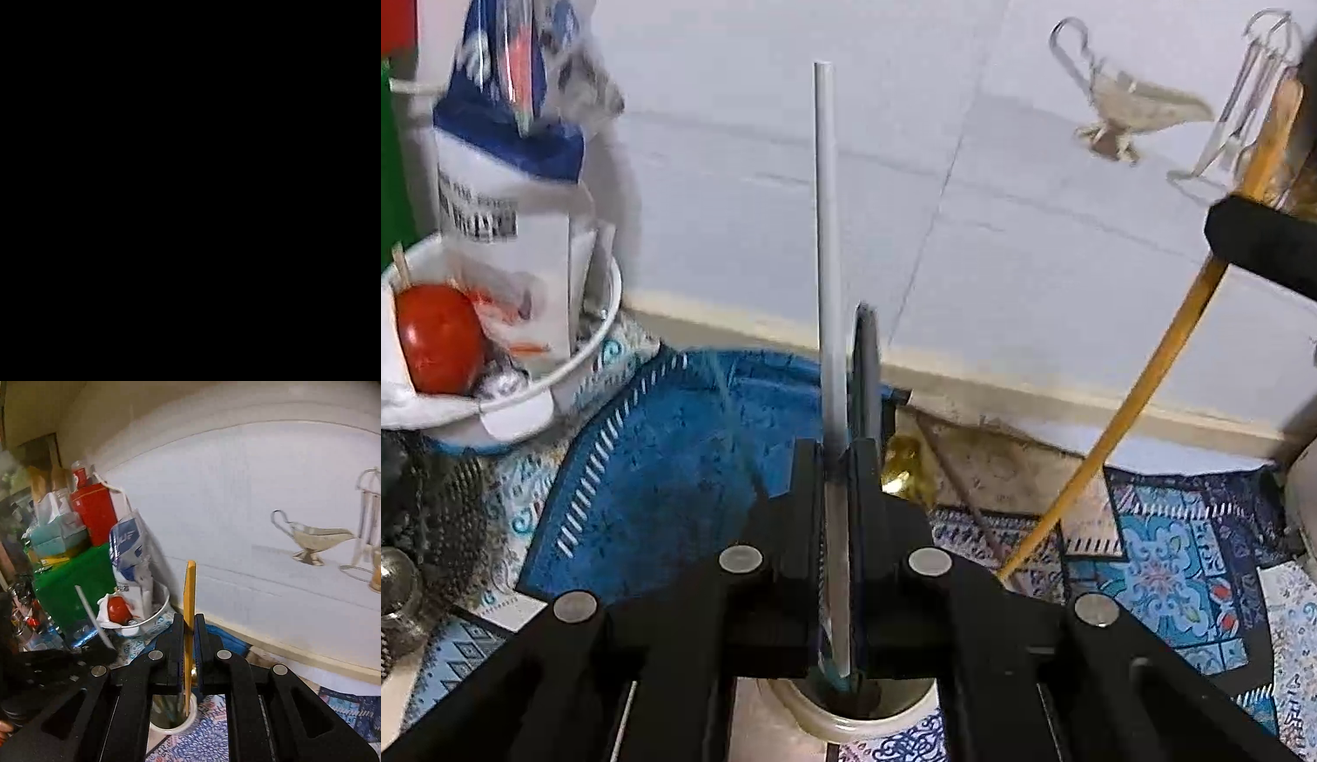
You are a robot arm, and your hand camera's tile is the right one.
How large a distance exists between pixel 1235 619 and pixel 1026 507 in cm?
24.9

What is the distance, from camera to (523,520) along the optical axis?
12.03 inches

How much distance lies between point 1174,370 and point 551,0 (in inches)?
21.92

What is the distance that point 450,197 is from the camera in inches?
8.30

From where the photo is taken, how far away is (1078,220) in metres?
0.35

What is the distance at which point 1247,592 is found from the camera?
14.89 inches

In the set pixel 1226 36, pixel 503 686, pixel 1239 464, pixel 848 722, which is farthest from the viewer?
pixel 1239 464

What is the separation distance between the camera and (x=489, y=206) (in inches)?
8.35

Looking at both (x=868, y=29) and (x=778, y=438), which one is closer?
(x=868, y=29)

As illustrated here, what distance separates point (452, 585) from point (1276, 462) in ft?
2.66

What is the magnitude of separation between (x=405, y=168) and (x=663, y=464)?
33.8 centimetres

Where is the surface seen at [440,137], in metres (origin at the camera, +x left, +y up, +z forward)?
(0.213, 0.119, 0.194)

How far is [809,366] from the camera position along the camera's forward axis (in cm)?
43.3

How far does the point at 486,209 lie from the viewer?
0.21m

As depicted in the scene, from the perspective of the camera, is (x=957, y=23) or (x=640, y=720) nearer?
(x=640, y=720)

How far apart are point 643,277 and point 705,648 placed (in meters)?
0.40

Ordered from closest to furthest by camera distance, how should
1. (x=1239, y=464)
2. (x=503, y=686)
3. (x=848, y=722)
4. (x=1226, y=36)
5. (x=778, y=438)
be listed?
(x=503, y=686), (x=848, y=722), (x=1226, y=36), (x=778, y=438), (x=1239, y=464)

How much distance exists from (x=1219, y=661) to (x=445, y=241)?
2.153 ft

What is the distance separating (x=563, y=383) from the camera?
290 millimetres

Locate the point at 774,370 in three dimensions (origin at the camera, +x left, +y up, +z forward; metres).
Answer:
(0.061, 0.008, 0.436)

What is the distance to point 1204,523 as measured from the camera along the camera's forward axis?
0.44 metres

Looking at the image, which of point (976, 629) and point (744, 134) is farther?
point (744, 134)

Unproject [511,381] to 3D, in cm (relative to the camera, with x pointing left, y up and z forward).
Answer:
(20.8, -0.5, 28.3)
